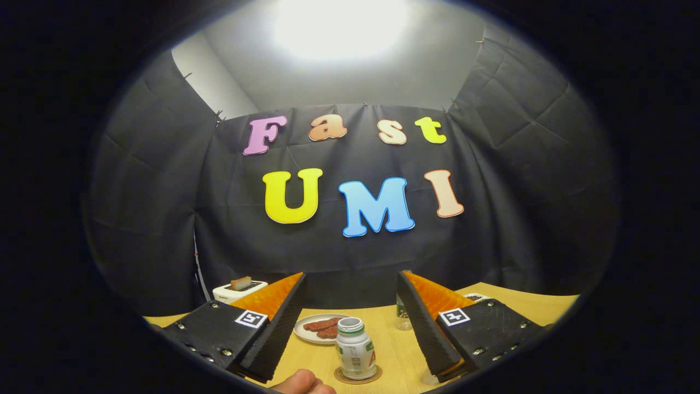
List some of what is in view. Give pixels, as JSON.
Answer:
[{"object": "table", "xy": [391, 345]}, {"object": "coaster", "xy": [359, 380]}]

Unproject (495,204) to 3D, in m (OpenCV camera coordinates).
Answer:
(0.755, 0.001, 0.762)

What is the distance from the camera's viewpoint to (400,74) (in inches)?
49.29

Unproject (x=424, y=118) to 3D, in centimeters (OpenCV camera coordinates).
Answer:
(48.3, -69.9, 107.6)

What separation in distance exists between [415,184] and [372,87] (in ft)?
4.351

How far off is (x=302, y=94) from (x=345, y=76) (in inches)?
19.95

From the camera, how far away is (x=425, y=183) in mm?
919

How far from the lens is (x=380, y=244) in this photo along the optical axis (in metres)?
0.805

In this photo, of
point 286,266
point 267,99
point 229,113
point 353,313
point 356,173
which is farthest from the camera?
point 267,99

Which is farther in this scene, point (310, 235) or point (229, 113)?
point (229, 113)

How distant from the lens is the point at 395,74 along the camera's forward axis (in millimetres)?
1249

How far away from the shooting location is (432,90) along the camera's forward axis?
1387 millimetres

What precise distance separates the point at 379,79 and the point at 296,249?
70.38 inches

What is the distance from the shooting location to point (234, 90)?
3.877ft

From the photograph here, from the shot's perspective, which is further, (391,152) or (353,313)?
(391,152)

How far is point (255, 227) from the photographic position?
2.467 ft

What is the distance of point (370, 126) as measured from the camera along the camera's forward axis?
1.040 m

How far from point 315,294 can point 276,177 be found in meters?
0.685
